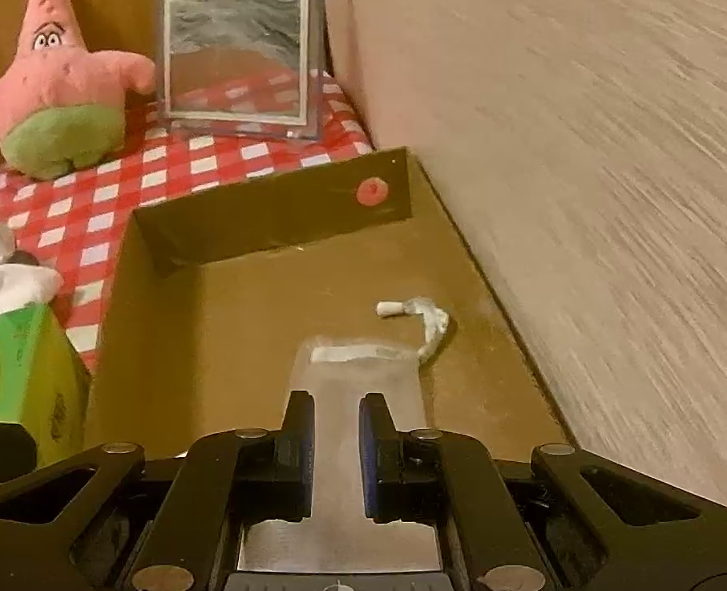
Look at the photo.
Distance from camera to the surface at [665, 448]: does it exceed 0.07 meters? Yes.
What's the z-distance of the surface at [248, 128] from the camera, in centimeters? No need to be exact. Estimated at 61 centimeters.
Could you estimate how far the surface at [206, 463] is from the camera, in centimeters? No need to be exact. It's 9 centimeters away.
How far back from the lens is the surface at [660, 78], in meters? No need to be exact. About 0.14 meters.
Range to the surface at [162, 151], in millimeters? 629 millimeters from the camera.
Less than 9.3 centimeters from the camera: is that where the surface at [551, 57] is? No.
